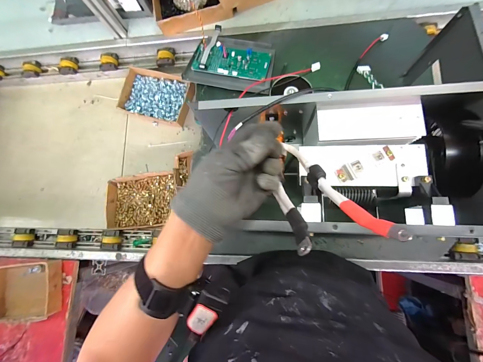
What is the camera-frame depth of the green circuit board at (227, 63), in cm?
61.4
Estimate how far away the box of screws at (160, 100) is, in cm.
73.6
